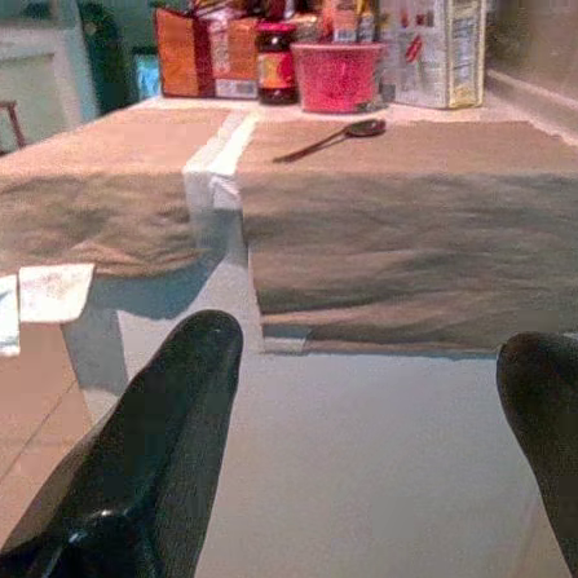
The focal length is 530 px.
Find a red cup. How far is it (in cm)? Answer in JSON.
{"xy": [336, 75], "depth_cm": 66.3}
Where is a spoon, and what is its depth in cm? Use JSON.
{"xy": [334, 133], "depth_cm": 56.2}
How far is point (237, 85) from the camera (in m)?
0.804
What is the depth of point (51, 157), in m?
0.473
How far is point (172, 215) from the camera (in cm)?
45.7
